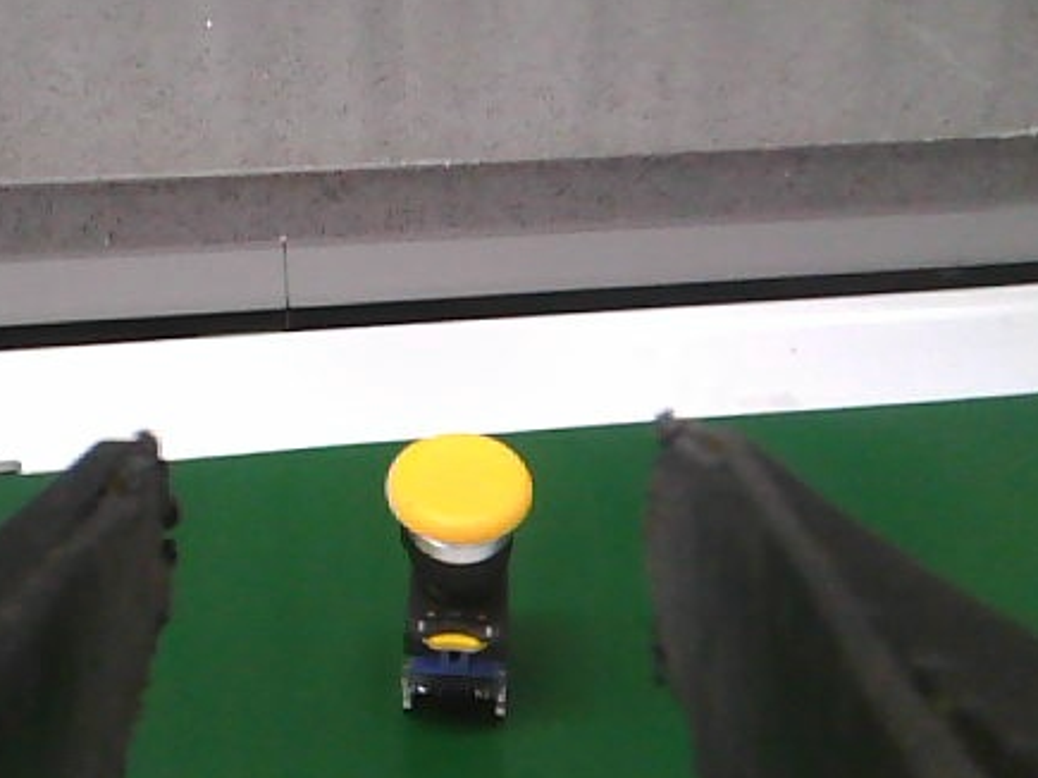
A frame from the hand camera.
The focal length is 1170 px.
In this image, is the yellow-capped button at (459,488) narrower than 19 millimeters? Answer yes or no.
no

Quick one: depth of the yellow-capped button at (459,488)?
Estimated at 311 millimeters.

